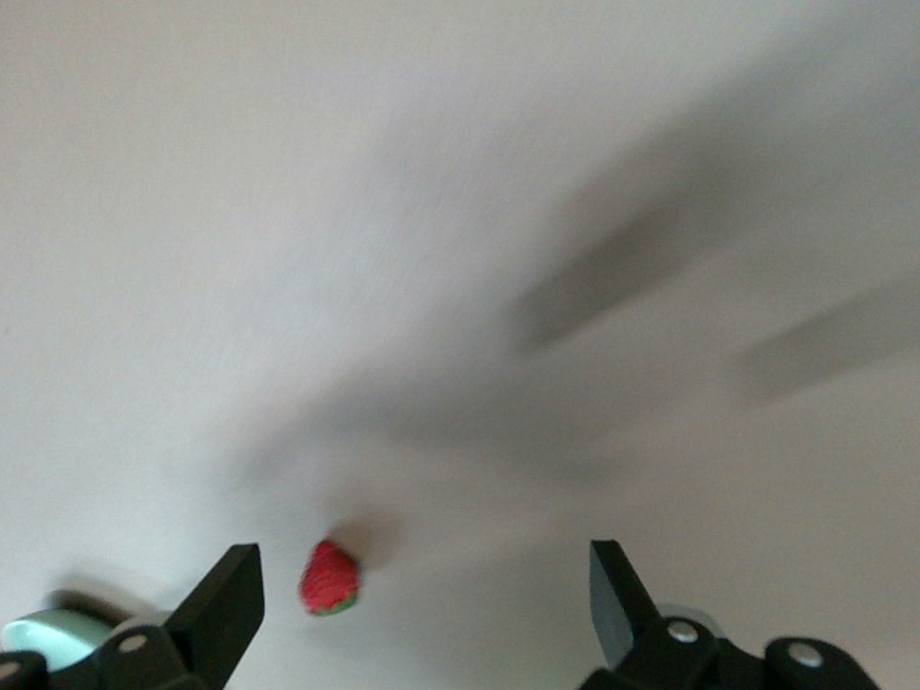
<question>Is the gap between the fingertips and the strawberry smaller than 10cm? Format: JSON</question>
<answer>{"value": false}</answer>
